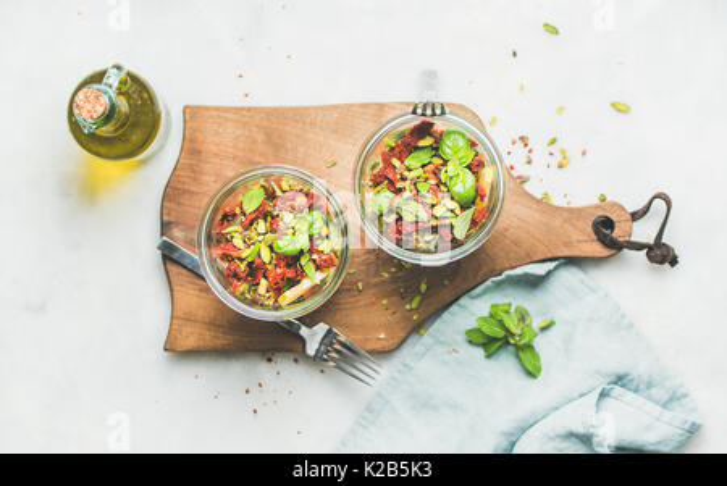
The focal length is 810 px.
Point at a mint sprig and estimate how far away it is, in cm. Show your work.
Pixel: (509, 335)
Edge pixels: (477, 318), (538, 354)
Apparent size = √((538 − 477)² + (354 − 318)²) = 71 px
Real size ≈ 5.3 cm
Depth = focal length × real size / apparent size = 810 × 5.3 / 71 = 60.5 cm
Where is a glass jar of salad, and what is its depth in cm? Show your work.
Pixel: (428, 186)
Edge pixels: (425, 265), (433, 104)
Apparent size = √((433 − 425)² + (265 − 104)²) = 161 px
Real size ≈ 11.3 cm
Depth = focal length × real size / apparent size = 810 × 11.3 / 161 = 56.9 cm
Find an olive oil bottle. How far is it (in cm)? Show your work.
Pixel: (117, 115)
Edge pixels: (78, 86), (157, 147)
Apparent size = √((157 − 78)² + (147 − 86)²) = 100 px
Real size ≈ 7.4 cm
Depth = focal length × real size / apparent size = 810 × 7.4 / 100 = 59.9 cm
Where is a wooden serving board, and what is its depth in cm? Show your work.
Pixel: (349, 307)
Edge pixels: (162, 210), (614, 252)
Apparent size = √((614 − 162)² + (252 − 210)²) = 454 px
Real size ≈ 34.1 cm
Depth = focal length × real size / apparent size = 810 × 34.1 / 454 = 60.8 cm
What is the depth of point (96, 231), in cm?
64.0
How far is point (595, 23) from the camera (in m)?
0.64
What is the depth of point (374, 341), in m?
0.61
